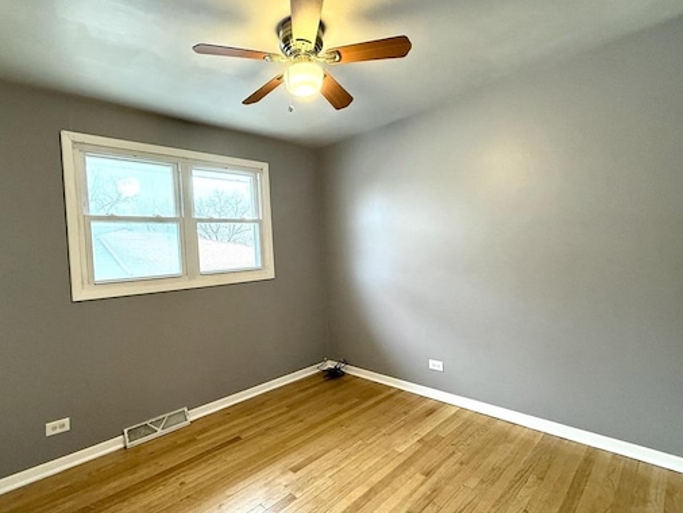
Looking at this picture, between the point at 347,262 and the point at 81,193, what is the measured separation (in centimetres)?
253

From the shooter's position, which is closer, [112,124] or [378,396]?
[112,124]

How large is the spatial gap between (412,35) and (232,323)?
2668 mm

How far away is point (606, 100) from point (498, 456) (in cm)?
240

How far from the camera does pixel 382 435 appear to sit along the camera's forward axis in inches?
102

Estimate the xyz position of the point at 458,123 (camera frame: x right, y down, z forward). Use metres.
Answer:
(0.95, -1.10, 2.93)

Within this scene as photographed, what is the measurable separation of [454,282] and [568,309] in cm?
82

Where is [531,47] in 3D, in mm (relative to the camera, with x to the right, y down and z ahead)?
(1170, -1308, 2255)

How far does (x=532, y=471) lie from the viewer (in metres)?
2.20

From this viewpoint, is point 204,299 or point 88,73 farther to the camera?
point 204,299

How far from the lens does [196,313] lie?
291 cm

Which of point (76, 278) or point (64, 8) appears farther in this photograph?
point (76, 278)

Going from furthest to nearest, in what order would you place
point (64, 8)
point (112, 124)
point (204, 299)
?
point (204, 299) → point (112, 124) → point (64, 8)

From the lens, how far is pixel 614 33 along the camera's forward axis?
2.19 metres

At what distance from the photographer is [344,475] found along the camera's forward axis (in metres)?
2.14

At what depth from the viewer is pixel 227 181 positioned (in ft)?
10.7

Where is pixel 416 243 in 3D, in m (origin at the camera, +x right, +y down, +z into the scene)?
(0.67, -0.12, 3.26)

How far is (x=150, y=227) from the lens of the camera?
2701 mm

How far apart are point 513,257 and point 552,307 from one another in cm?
43

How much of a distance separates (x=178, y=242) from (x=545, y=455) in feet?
10.3

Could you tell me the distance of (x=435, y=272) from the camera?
316cm

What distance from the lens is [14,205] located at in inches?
78.7

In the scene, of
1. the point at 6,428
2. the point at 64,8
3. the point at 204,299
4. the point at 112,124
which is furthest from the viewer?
the point at 204,299
